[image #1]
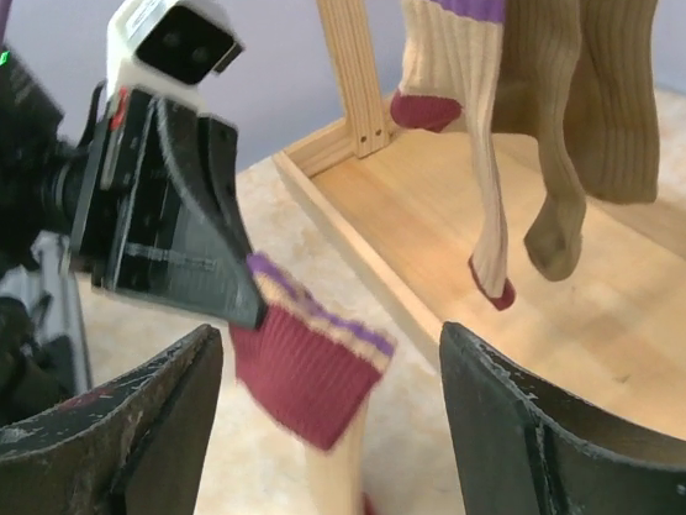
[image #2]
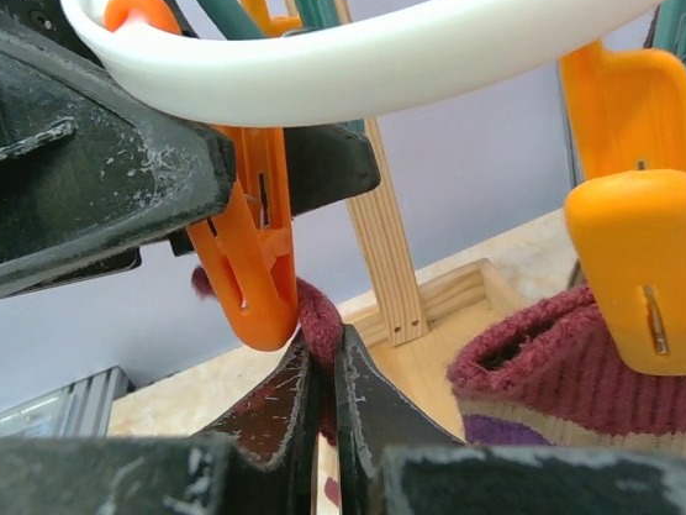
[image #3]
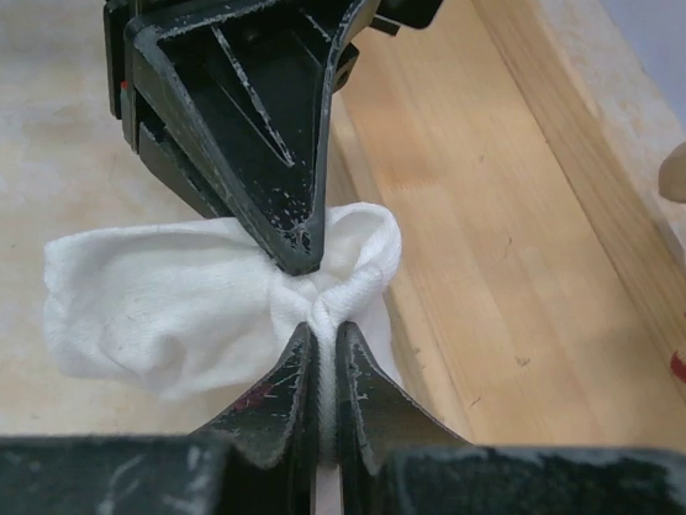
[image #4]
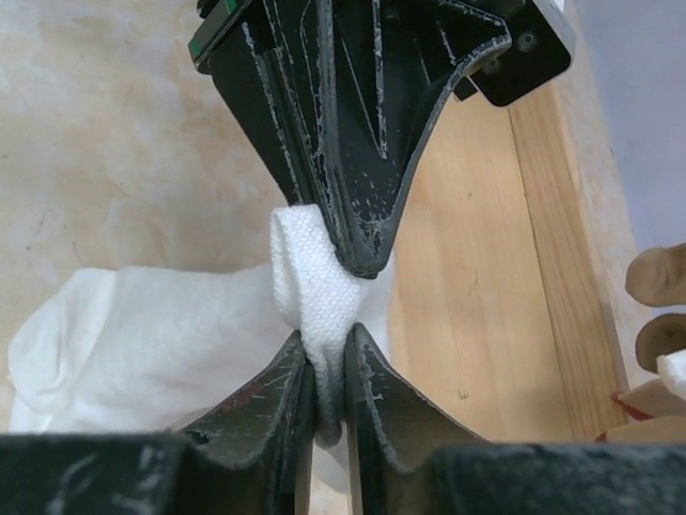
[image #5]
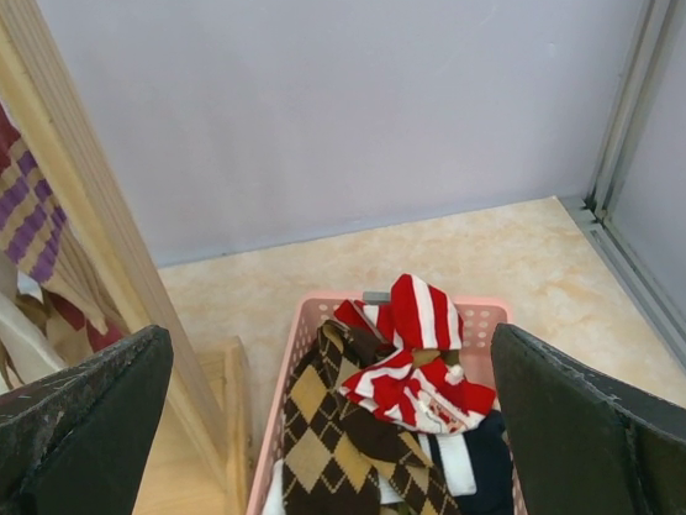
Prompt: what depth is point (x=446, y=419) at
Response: 44 cm.

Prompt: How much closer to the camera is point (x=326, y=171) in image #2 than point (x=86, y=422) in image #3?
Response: 12 cm.

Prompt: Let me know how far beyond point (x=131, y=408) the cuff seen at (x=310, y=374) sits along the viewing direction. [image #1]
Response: 13 cm.

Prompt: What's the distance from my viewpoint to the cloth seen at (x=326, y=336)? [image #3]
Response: 13 cm.

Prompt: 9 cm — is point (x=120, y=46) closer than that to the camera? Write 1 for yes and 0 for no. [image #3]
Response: 0

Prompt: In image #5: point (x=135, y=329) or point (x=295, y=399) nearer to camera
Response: Point (x=135, y=329).

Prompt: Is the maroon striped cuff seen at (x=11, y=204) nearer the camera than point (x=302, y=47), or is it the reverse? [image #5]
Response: The maroon striped cuff seen at (x=11, y=204).

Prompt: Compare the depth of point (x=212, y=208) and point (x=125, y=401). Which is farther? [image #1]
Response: Point (x=212, y=208).

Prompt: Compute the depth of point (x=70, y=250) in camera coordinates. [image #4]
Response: 26 cm.

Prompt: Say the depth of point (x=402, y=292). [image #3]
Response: 28 cm.

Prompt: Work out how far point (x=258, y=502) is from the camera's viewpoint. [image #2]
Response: 4 cm.

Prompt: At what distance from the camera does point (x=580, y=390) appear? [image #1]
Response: 38 cm.

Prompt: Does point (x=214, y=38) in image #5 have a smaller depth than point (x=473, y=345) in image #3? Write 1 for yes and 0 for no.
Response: 0

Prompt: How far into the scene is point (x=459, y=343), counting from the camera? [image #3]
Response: 34 cm.

